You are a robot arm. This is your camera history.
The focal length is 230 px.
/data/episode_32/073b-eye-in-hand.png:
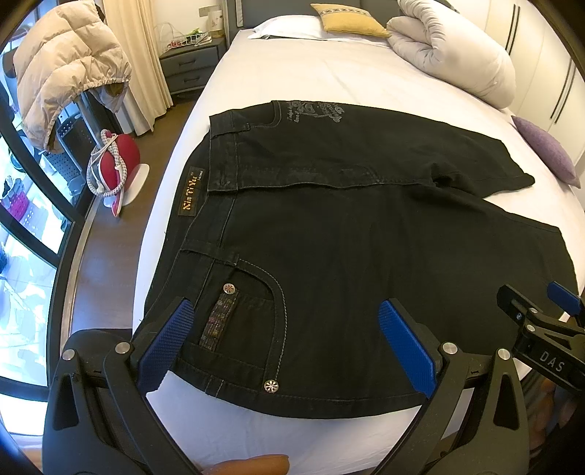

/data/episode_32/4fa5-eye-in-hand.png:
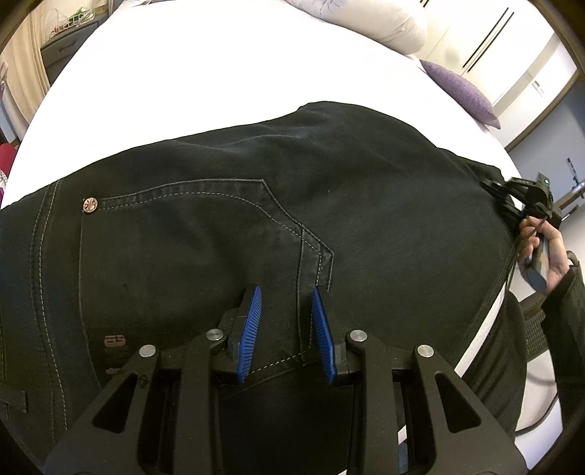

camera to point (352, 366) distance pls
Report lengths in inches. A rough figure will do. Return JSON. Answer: {"result_in": 3}
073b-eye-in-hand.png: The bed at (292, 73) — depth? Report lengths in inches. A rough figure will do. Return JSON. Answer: {"result_in": 19}
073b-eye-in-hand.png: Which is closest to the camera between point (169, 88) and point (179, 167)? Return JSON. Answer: {"result": "point (179, 167)"}
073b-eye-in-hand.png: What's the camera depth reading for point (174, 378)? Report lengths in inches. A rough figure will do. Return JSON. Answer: {"result_in": 5}
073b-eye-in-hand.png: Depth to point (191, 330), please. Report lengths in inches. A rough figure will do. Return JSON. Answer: {"result_in": 6}
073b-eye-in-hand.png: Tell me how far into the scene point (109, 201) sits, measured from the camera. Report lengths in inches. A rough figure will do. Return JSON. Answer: {"result_in": 32}
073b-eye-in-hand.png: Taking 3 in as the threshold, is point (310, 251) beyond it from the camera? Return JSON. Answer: {"result": true}
